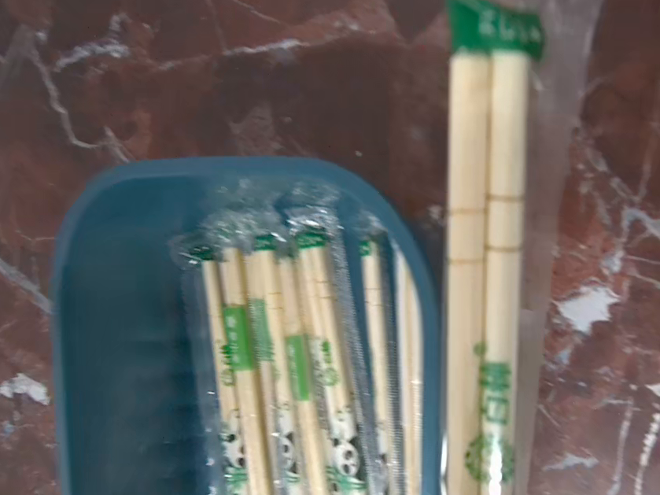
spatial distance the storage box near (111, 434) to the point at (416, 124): 17.6 cm
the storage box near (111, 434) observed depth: 24.8 cm
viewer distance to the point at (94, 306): 24.5 cm
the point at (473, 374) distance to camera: 7.0 cm
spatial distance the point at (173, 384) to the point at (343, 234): 10.7 cm
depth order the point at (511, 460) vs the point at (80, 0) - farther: the point at (80, 0)
